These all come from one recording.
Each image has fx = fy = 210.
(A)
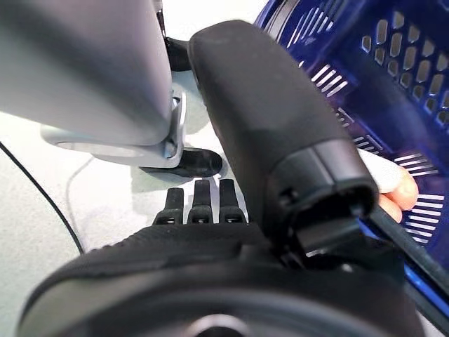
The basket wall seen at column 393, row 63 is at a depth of 30.8 cm.
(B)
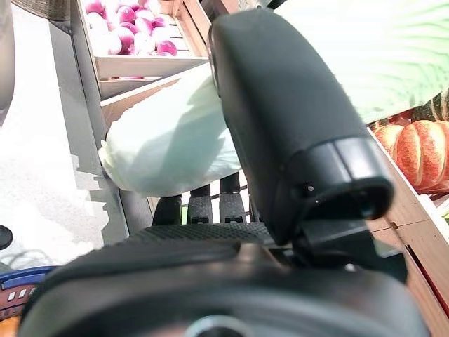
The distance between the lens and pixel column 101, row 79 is 54.4 cm.
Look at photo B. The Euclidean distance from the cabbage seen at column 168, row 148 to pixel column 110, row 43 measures 59.5 cm.
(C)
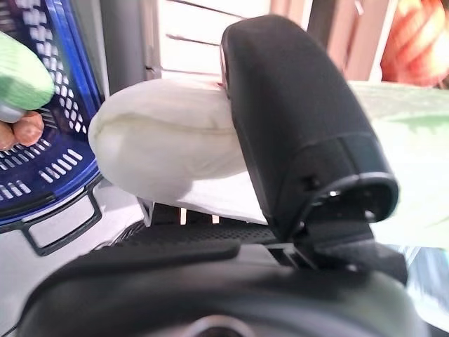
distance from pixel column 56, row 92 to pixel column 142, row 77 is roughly 19.0 cm
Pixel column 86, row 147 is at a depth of 51.0 cm.
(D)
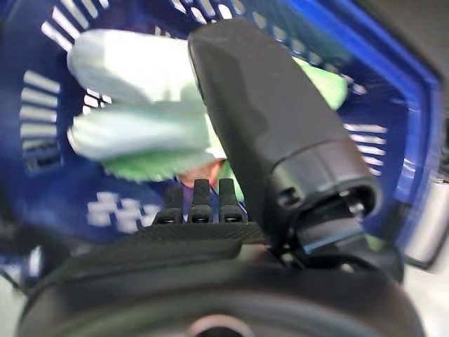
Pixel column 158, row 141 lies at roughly 28.4 cm from the camera.
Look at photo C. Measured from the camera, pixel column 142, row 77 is 50.1 cm away.
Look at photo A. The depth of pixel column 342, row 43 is 32.7 cm.
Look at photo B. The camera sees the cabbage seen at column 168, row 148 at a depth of 11.7 cm.
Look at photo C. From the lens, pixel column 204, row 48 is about 53.8 cm away.
